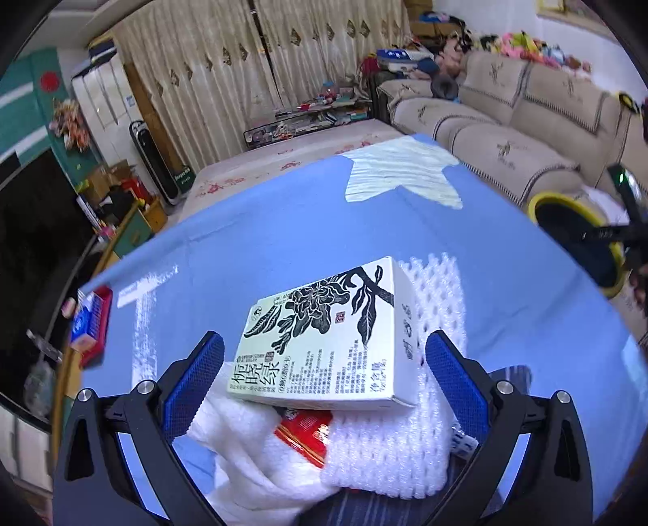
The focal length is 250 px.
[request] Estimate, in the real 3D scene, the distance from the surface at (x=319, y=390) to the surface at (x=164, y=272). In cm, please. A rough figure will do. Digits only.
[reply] 26
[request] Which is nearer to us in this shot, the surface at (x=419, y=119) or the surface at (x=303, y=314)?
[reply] surface at (x=303, y=314)
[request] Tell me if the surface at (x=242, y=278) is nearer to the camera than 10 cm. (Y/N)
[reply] N
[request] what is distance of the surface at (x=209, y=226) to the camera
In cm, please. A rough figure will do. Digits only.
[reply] 29
